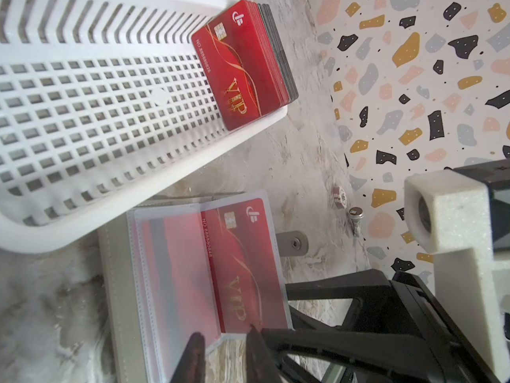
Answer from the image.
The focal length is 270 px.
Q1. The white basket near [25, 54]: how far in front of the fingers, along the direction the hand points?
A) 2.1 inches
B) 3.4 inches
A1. B

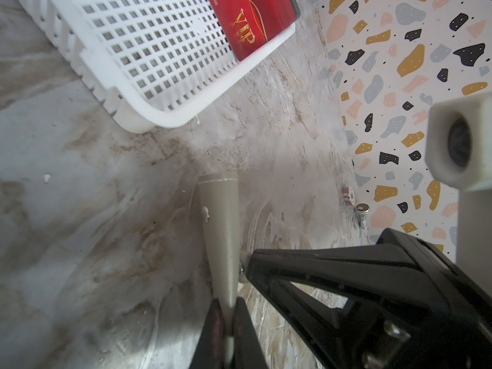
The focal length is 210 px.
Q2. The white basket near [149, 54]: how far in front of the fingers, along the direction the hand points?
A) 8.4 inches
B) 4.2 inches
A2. B

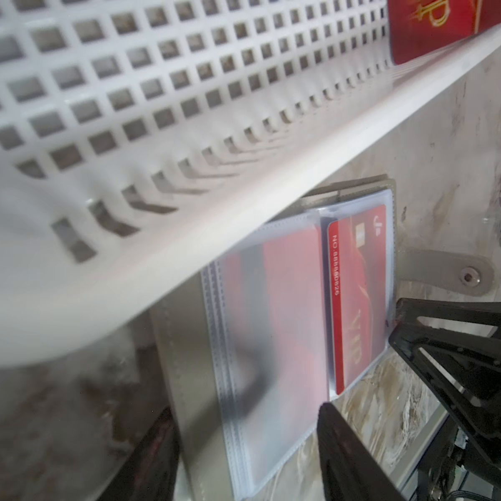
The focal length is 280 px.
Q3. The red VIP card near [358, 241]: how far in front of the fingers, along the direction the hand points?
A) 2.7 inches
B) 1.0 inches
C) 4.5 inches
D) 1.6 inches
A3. A

